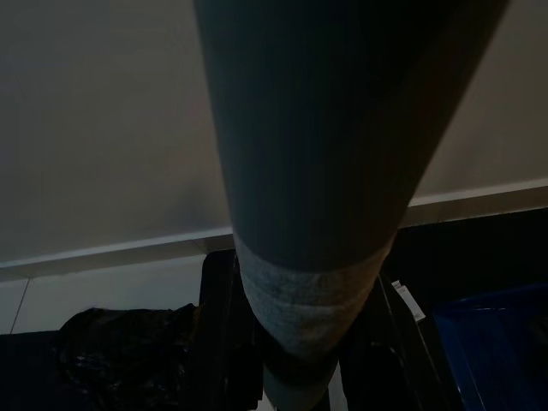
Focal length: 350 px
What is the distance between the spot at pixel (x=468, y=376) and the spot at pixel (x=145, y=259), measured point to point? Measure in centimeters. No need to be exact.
73
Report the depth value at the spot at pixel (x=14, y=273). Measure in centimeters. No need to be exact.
92
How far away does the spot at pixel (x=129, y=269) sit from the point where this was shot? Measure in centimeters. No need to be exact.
88
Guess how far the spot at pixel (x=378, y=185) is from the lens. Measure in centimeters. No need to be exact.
5
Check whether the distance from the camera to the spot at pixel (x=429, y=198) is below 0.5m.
No.
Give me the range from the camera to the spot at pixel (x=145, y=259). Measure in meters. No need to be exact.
0.86
